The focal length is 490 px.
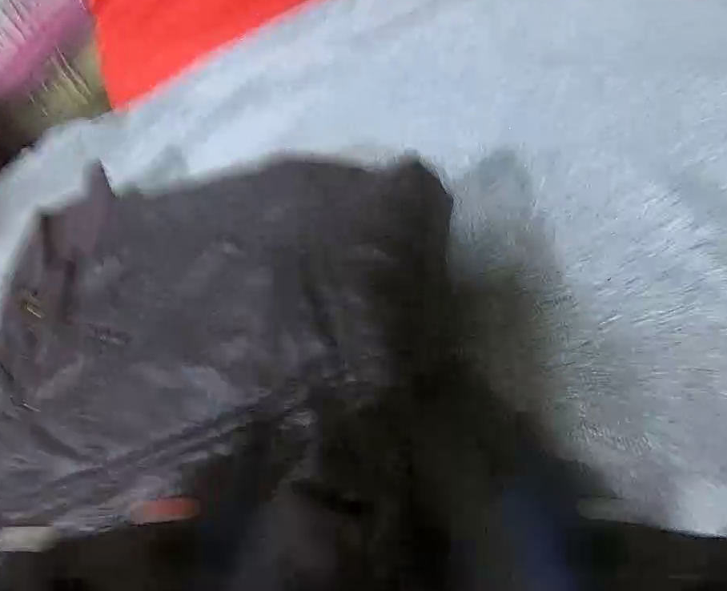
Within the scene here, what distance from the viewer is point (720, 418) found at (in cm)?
10.4

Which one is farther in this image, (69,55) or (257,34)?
(69,55)

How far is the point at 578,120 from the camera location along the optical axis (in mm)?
180

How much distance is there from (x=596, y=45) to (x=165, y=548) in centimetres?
25.5

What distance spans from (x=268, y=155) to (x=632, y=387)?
22.8 centimetres

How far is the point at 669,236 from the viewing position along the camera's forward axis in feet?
0.448

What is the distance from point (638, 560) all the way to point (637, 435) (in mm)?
65

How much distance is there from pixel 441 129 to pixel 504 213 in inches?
2.53

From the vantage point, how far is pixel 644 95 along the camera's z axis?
0.169 meters

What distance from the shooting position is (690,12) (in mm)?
179

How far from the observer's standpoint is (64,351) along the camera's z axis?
0.239 meters

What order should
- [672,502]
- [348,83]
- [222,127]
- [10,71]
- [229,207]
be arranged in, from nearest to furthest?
[672,502] → [229,207] → [348,83] → [222,127] → [10,71]

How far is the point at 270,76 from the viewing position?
1.081 ft

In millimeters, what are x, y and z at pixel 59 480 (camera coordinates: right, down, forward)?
(-151, 92, 197)

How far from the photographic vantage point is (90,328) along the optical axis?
23.4 centimetres

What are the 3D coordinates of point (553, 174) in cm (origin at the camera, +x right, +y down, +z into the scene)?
(7.2, -4.5, 17.2)

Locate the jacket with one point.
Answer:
[214,328]

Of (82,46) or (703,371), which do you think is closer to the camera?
(703,371)
